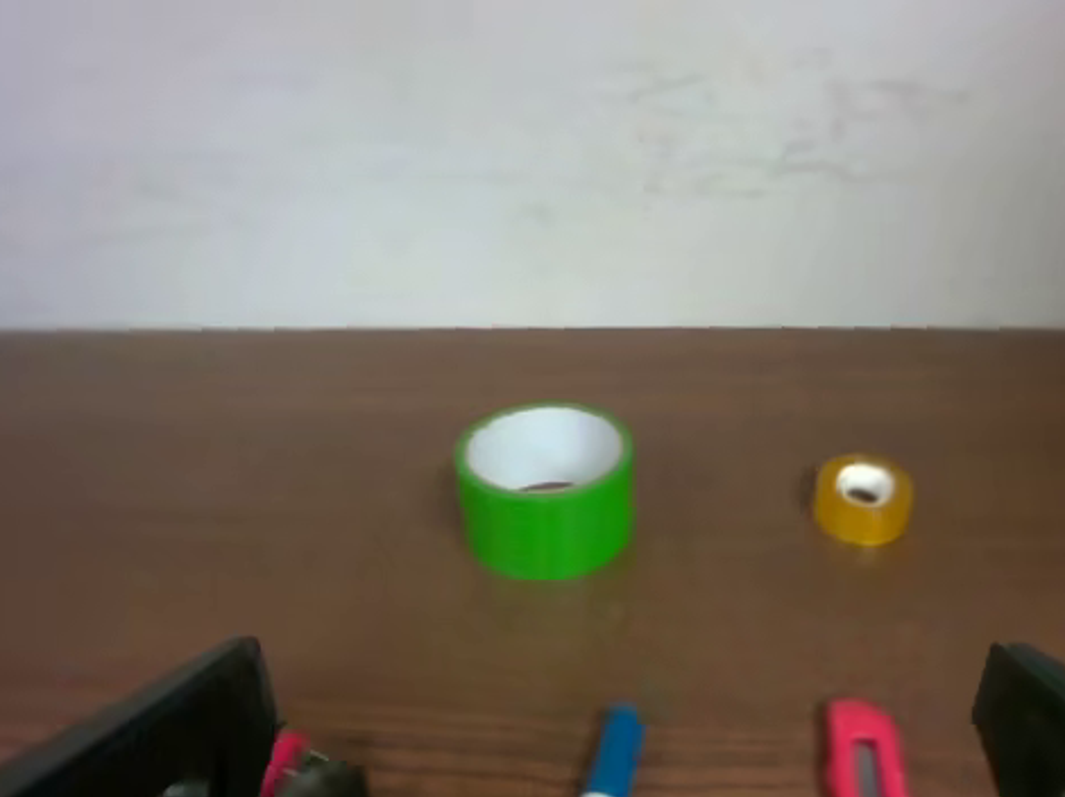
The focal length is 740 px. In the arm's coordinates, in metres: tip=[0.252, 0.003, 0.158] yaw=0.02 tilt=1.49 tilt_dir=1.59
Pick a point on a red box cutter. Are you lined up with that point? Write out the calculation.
Red box cutter: at (866, 768)
Spot straight below the gripper: below the image
Error right in the image ≈ 0.083 m
Error up in the image ≈ 0.099 m
Image right, in the arm's axes = (cos(yaw), sin(yaw)) = (cos(0.02), sin(0.02)) = (1.000, 0.020)
Image up, in the arm's axes = (-sin(yaw), cos(yaw)) = (-0.020, 1.000)
Move = error right · image right + error up · image up = 0.083 · (1.000, 0.020) + 0.099 · (-0.020, 1.000) = (0.081, 0.101) m
New position = tip + move = (0.252, 0.003) + (0.081, 0.101) = (0.333, 0.104) m
Length of the move = √(0.081² + 0.101²) = 0.129 m
Lined up (within 0.02 m)? 0.129 ≥ 0.02, so no
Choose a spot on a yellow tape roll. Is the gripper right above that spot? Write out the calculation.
Yellow tape roll: at (866, 487)
Spot straight below the gripper: below the image
Error right in the image ≈ 0.130 m
Error up in the image ≈ 0.272 m
Image right, in the arm's axes = (cos(yaw), sin(yaw)) = (cos(0.02), sin(0.02)) = (1.000, 0.020)
Image up, in the arm's axes = (-sin(yaw), cos(yaw)) = (-0.020, 1.000)
Move = error right · image right + error up · image up = 0.130 · (1.000, 0.020) + 0.272 · (-0.020, 1.000) = (0.125, 0.275) m
New position = tip + move = (0.252, 0.003) + (0.125, 0.275) = (0.377, 0.278) m
Length of the move = √(0.125² + 0.275²) = 0.302 m
Lined up (within 0.02 m)? 0.302 ≥ 0.02, so no
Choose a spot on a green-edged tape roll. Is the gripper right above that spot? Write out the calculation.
Green-edged tape roll: at (542, 453)
Spot straight below the gripper: below the image
Error right in the image ≈ -0.052 m
Error up in the image ≈ 0.287 m
Image right, in the arm's axes = (cos(yaw), sin(yaw)) = (cos(0.02), sin(0.02)) = (1.000, 0.020)
Image up, in the arm's axes = (-sin(yaw), cos(yaw)) = (-0.020, 1.000)
Move = error right · image right + error up · image up = -0.052 · (1.000, 0.020) + 0.287 · (-0.020, 1.000) = (-0.058, 0.286) m
New position = tip + move = (0.252, 0.003) + (-0.058, 0.286) = (0.194, 0.289) m
Length of the move = √((-0.058)² + 0.286²) = 0.292 m
Lined up (within 0.02 m)? 0.292 ≥ 0.02, so no
